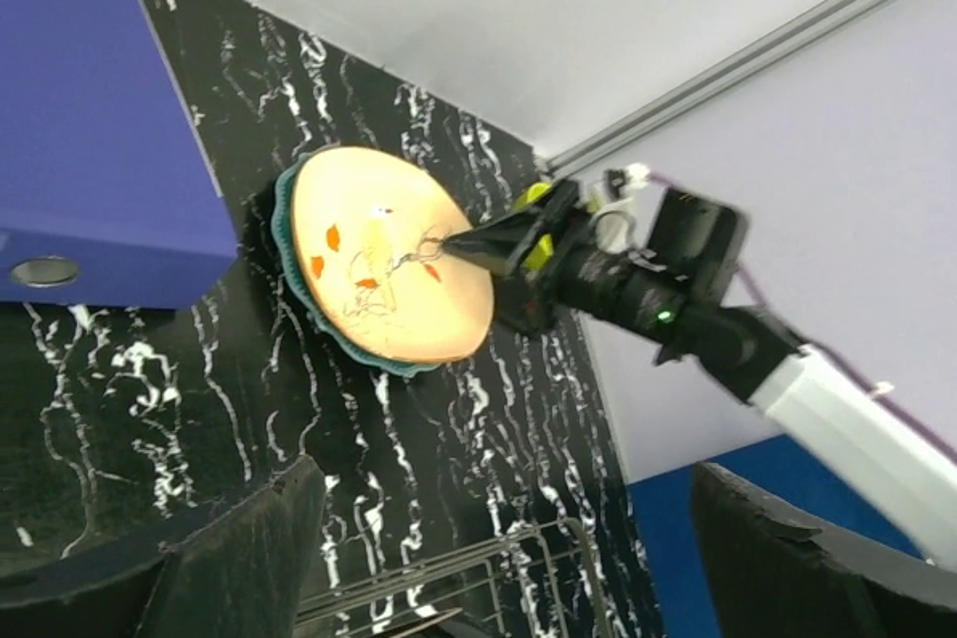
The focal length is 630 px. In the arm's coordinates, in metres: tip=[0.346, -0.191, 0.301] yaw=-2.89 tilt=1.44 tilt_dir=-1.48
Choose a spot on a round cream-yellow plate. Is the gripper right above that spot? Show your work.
Round cream-yellow plate: at (373, 217)
Spot straight below the gripper: (61, 600)
Error right in the picture ≈ 0.128 m
Error up in the picture ≈ 0.336 m
Picture right, in the arm's axes = (cos(yaw), sin(yaw)) = (cos(-2.89), sin(-2.89)) = (-0.969, -0.249)
Picture up, in the arm's axes = (-sin(yaw), cos(yaw)) = (0.249, -0.969)
Move = error right × picture right + error up × picture up = 0.128 × (-0.969, -0.249) + 0.336 × (0.249, -0.969) = (-0.040, -0.357) m
Goal = tip + move = (0.346, -0.191) + (-0.040, -0.357) = (0.306, -0.548) m
Length of the move = √((-0.040)² + (-0.357)²) = 0.359 m
Lined up (within 0.02 m)? 0.359 ≥ 0.02, so no
